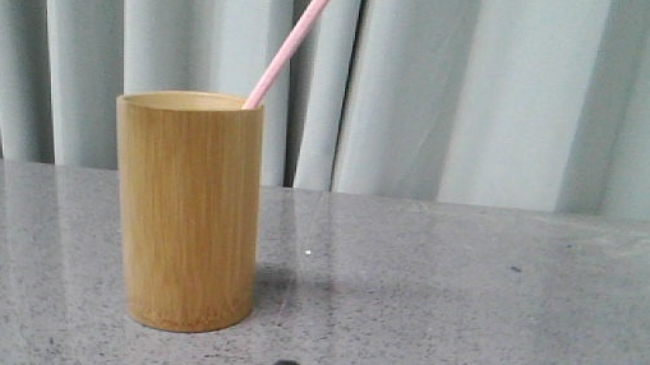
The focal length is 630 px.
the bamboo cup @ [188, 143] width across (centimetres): 7.6
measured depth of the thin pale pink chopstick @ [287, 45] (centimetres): 33.5
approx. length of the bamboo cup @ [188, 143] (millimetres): 147
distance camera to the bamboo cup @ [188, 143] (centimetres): 32.2
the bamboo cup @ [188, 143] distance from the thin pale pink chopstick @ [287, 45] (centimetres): 7.6
